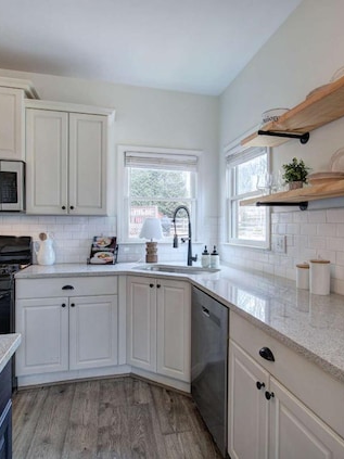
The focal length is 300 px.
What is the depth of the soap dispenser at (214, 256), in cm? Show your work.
Edge pixels: (214, 244), (215, 268)
Actual size ≈ 22.1 cm
Apparent size = √((215 − 214)² + (268 − 244)²) = 24 px
Depth = focal length × actual size ÷ apparent size = 300 × 22.1 ÷ 24 = 276.2 cm
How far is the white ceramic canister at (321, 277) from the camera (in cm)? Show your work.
Edge pixels: (320, 259), (320, 295)
Actual size ≈ 19.6 cm
Apparent size = 295 − 259 = 36 px
Depth = focal length × actual size ÷ apparent size = 300 × 19.6 ÷ 36 = 163.3 cm
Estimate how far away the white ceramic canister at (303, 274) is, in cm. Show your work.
Edge pixels: (303, 262), (303, 289)
Actual size ≈ 16.0 cm
Apparent size = 289 − 262 = 27 px
Depth = focal length × actual size ÷ apparent size = 300 × 16.0 ÷ 27 = 177.8 cm
